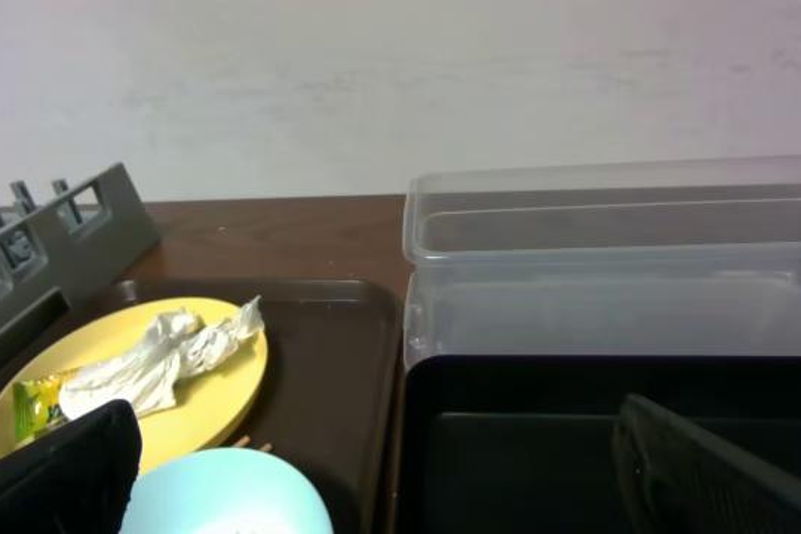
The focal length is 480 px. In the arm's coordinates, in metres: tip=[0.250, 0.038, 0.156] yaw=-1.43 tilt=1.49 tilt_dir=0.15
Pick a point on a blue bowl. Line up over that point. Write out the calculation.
Blue bowl: at (227, 490)
Going straight down, the gripper lands: below the image
Gap right in the image ≈ -0.088 m
Gap up in the image ≈ 0.091 m
Image right, in the arm's axes = (cos(yaw), sin(yaw)) = (cos(-1.43), sin(-1.43)) = (0.140, -0.990)
Image up, in the arm's axes = (-sin(yaw), cos(yaw)) = (0.990, 0.140)
Move = gap right × image right + gap up × image up = -0.088 × (0.140, -0.990) + 0.091 × (0.990, 0.140) = (0.078, 0.100) m
New position = tip + move = (0.250, 0.038) + (0.078, 0.100) = (0.328, 0.138) m
Length of the move = √(0.078² + 0.100²) = 0.127 m
Already lined up (within 0.02 m)? 0.127 ≥ 0.02, so no
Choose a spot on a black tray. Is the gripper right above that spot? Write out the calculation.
Black tray: at (508, 467)
Going straight down, the gripper lands: below the image
Gap right in the image ≈ 0.060 m
Gap up in the image ≈ 0.116 m
Image right, in the arm's axes = (cos(yaw), sin(yaw)) = (cos(-1.43), sin(-1.43)) = (0.140, -0.990)
Image up, in the arm's axes = (-sin(yaw), cos(yaw)) = (0.990, 0.140)
Move = gap right × image right + gap up × image up = 0.060 × (0.140, -0.990) + 0.116 × (0.990, 0.140) = (0.123, -0.043) m
New position = tip + move = (0.250, 0.038) + (0.123, -0.043) = (0.373, -0.005) m
Length of the move = √(0.123² + (-0.043)²) = 0.130 m
Lined up (within 0.02 m)? 0.130 ≥ 0.02, so no
